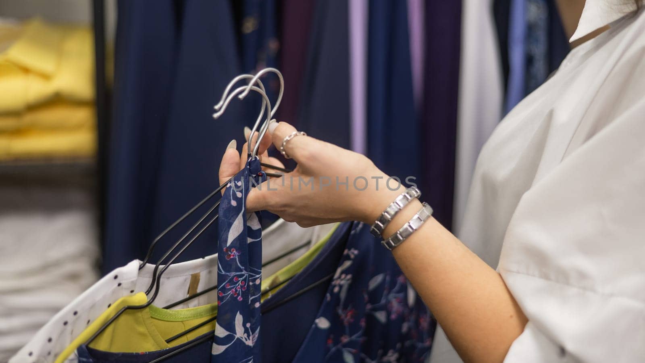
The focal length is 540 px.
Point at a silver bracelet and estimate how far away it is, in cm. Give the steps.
Location: (393, 210)
Endpoints: (371, 233), (416, 187)
Span in the image = √((416 − 371)² + (233 − 187)²) = 64 px
Physical span ≈ 6.1 cm
Depth = focal length × physical span / span in the image = 540 × 6.1 / 64 = 51.5 cm
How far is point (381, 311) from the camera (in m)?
0.657
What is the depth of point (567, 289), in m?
0.474
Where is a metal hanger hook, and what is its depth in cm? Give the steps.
Location: (259, 117)
Endpoints: (237, 88), (259, 147)
Span in the image = √((259 − 237)² + (147 − 88)²) = 63 px
Physical span ≈ 5.7 cm
Depth = focal length × physical span / span in the image = 540 × 5.7 / 63 = 48.9 cm
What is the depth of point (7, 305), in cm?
75.8
